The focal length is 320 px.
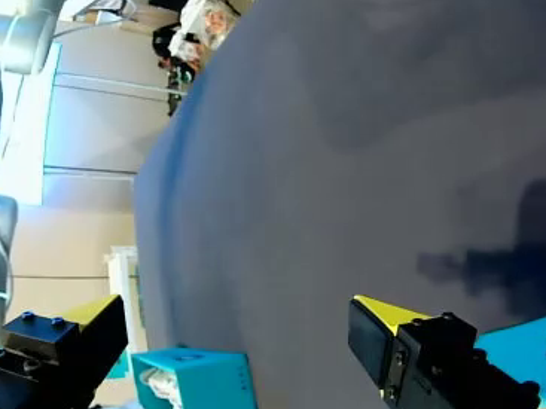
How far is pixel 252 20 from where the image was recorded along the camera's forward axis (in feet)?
1.783

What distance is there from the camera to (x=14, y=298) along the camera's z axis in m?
1.595

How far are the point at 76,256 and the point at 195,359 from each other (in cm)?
191.1

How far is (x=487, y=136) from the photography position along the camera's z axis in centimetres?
24.1

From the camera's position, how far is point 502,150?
0.229 m

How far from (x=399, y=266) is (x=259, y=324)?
0.916 feet

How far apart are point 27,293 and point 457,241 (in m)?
2.441

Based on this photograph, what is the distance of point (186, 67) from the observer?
257.6cm

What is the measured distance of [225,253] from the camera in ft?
1.960

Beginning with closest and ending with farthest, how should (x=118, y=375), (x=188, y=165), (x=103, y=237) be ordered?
1. (x=188, y=165)
2. (x=118, y=375)
3. (x=103, y=237)

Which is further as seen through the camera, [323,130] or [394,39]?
[323,130]

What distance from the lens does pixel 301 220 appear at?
0.438 m

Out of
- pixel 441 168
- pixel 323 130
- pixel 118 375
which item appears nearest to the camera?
pixel 441 168

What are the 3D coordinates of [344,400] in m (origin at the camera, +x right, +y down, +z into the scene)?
(0.101, 0.261, 0.353)

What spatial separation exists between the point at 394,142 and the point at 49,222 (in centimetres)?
233.4

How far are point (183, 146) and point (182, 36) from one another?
2.136 metres

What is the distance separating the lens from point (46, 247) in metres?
1.822

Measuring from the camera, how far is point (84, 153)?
82.51 inches

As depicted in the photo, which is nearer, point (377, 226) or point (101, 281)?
point (377, 226)

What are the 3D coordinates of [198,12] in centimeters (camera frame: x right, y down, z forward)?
(-55.1, -149.9, 208.0)

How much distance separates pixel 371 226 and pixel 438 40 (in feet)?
0.727

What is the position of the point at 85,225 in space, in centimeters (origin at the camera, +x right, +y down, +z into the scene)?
(-138.1, 17.6, 204.0)

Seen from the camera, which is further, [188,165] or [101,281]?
[101,281]
